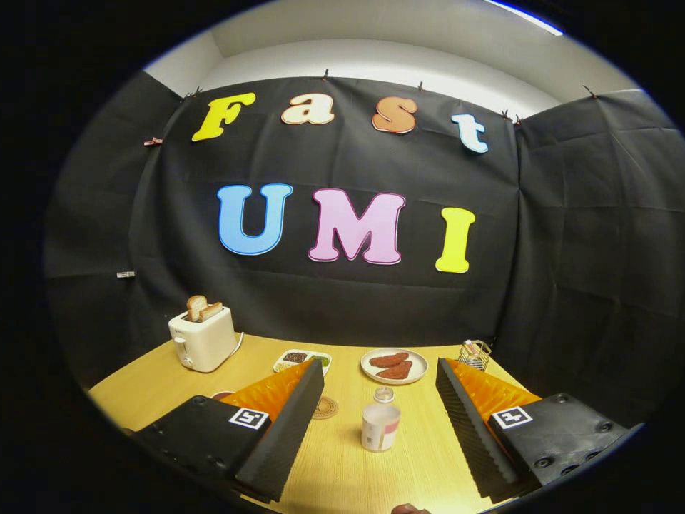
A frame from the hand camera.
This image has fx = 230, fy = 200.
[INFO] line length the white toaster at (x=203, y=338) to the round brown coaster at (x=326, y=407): 37 centimeters
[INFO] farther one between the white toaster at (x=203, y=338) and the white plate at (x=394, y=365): the white plate
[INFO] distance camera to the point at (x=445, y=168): 87 centimeters
